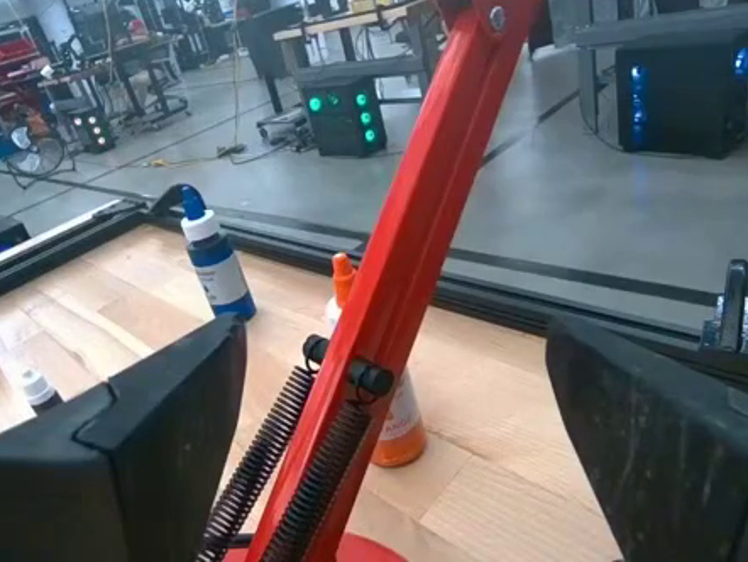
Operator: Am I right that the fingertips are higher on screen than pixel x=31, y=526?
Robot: yes
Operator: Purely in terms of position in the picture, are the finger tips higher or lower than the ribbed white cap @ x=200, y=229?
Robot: lower
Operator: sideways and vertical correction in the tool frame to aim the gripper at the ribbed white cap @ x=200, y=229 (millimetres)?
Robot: 127mm to the left / 73mm down
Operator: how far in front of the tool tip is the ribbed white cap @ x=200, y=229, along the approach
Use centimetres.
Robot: 30.7cm
